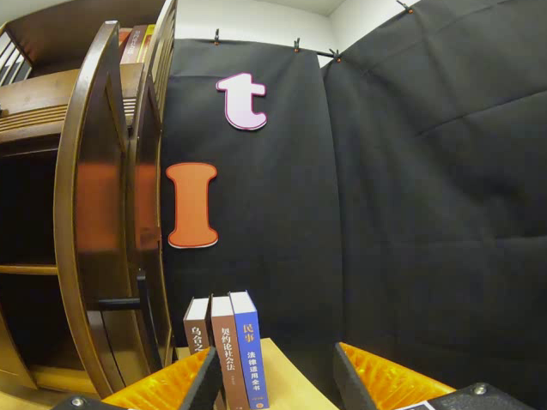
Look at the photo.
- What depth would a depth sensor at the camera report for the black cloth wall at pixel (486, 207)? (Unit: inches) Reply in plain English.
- It's roughly 21.9in from the lens.
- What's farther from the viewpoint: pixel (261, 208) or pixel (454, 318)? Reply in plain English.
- Pixel (261, 208) is farther.
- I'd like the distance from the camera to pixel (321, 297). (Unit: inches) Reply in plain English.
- About 38.9in.
